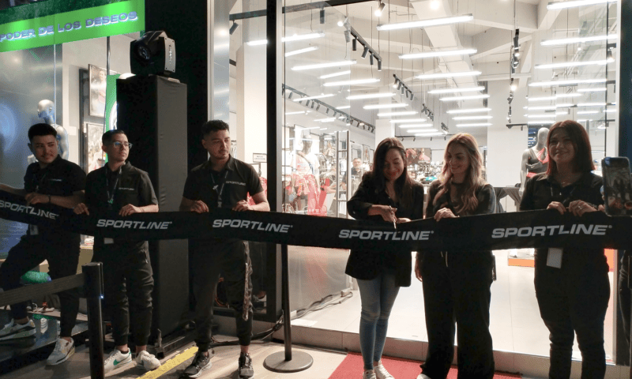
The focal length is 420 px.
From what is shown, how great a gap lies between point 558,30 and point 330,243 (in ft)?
37.2

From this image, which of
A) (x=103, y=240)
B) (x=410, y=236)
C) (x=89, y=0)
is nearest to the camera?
(x=410, y=236)

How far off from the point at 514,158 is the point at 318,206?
12697 mm

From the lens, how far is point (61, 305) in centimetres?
306

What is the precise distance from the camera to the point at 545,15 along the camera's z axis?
31.6ft

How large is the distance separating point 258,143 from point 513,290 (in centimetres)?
395

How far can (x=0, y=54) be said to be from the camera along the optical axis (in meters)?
4.50

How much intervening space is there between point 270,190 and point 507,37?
1114cm

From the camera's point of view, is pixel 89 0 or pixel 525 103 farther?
pixel 525 103

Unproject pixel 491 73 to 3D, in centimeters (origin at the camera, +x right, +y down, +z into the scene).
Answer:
(661, -438, 1588)

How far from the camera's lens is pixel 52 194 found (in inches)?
117

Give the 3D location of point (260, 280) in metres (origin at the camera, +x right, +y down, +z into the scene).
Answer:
(-0.48, 0.78, 3.61)

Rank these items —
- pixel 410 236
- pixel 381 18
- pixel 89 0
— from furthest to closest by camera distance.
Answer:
pixel 381 18
pixel 89 0
pixel 410 236

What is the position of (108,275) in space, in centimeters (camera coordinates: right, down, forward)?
(-138, 57, 280)

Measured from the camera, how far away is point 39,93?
460 centimetres

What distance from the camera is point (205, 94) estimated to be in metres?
3.49

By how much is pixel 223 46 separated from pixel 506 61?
1507 centimetres

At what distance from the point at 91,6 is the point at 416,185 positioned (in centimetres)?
341

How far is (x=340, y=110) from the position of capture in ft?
15.8

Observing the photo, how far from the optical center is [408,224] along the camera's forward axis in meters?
2.16

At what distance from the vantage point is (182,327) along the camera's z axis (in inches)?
134

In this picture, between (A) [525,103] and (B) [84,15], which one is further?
(A) [525,103]

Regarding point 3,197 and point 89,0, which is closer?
point 3,197
